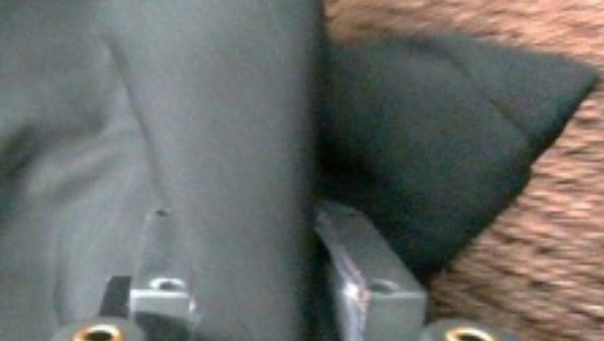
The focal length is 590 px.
Depth check: which is nearer the camera, the surface at x=23, y=242 or the surface at x=291, y=288? surface at x=291, y=288
what is distance of the surface at x=182, y=212 to the camera
Report lengths in mm. Digits only. 85
What is the distance between the camera and the surface at x=161, y=136 (mm)? Digits only. 87
